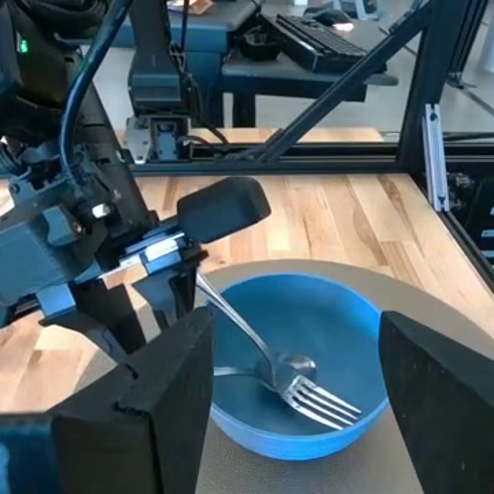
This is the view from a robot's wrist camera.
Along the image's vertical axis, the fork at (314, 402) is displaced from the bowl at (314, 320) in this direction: down.
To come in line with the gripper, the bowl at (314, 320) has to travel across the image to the left.
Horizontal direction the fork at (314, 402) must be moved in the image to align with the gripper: left.
